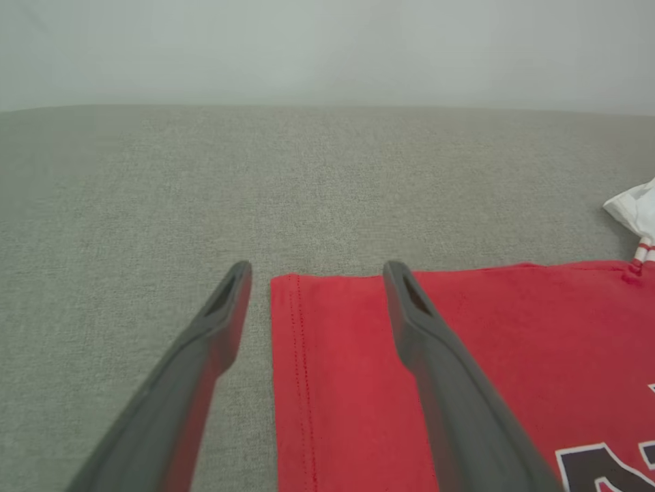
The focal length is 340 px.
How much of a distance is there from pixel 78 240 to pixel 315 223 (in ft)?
0.513

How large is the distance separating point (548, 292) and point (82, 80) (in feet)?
1.836

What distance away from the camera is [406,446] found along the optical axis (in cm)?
16.5

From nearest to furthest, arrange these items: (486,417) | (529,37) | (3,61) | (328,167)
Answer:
(486,417)
(328,167)
(3,61)
(529,37)

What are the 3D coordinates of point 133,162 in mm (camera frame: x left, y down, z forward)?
(153, -65, 252)

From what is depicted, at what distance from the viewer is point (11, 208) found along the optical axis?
0.217m

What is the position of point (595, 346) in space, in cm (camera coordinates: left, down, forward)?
(-16.3, 6.1, 20.6)

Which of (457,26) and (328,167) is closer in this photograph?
(328,167)

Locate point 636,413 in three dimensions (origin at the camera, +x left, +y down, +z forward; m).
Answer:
(-0.174, 0.094, 0.188)

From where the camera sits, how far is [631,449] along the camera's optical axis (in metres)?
0.178

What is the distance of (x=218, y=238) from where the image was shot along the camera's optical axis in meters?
0.217

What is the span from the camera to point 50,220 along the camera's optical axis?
8.41 inches

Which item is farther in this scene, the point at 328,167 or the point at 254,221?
the point at 328,167

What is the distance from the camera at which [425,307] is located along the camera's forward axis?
0.295 feet

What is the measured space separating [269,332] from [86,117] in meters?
0.272

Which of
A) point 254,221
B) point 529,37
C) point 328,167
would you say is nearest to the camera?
point 254,221

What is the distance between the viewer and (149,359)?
17.2 cm

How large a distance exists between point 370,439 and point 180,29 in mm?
460

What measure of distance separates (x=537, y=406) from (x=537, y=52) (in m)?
0.509

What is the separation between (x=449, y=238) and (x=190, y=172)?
7.82 inches

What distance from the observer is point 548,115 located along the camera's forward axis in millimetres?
383

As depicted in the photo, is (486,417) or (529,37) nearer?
(486,417)

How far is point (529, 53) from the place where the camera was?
47.9 cm
